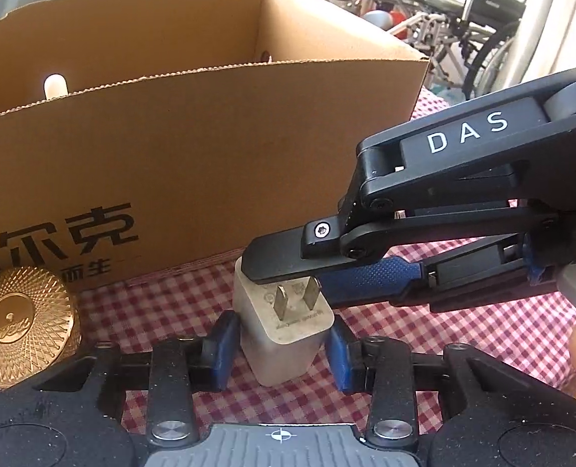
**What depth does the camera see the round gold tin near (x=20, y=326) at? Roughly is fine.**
0.11 m.

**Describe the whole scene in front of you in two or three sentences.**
A red and white checked cloth covers the surface, with an open brown cardboard box standing on it and a round gold object at the left. Your black gripper fingers are around a white plug, and another black mechanism marked DAS reaches in from the right. A bicycle can be seen in the background at the top right.

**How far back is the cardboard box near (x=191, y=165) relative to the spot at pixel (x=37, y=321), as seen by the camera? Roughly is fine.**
0.03 m.

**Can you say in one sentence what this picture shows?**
A white plug with metal prongs sits between black gripper fingers on a checked cloth, in front of an open cardboard box.

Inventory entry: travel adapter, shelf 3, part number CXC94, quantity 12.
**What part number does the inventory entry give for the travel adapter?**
Part number CXC94.

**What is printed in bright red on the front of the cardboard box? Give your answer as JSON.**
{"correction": "The printing on the front of the cardboard box is black, not bright red.", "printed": "Chinese characters"}

